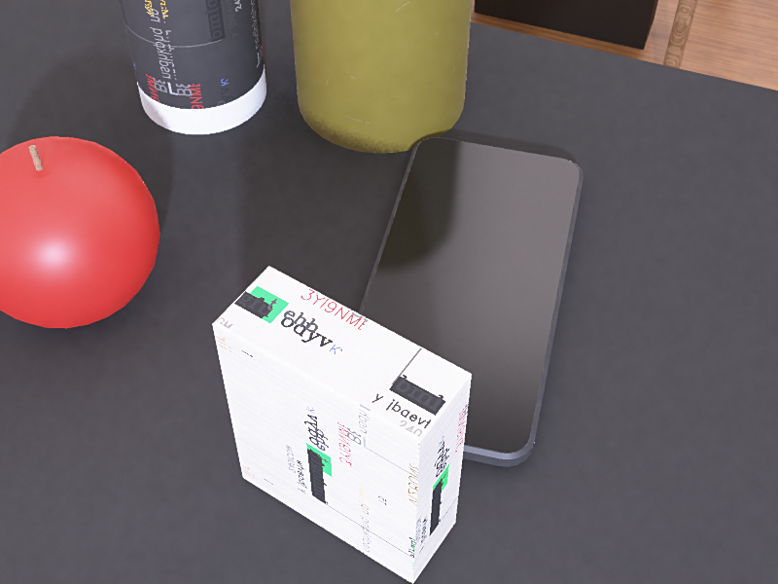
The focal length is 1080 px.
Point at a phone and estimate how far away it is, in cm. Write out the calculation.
Position in the image: (480, 277)
Edge pixels: (369, 281), (556, 316)
Span in pixels = √((556 − 369)² + (316 − 281)²) = 190 px
Physical span ≈ 7.5 cm
Distance from the camera = focal length × physical span ÷ span in pixels = 1080 × 7.5 ÷ 190 = 42.6 cm
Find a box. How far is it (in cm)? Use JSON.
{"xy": [344, 419], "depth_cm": 30.7}
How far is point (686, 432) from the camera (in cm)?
39.7
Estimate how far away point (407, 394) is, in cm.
29.9
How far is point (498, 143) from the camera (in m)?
0.495
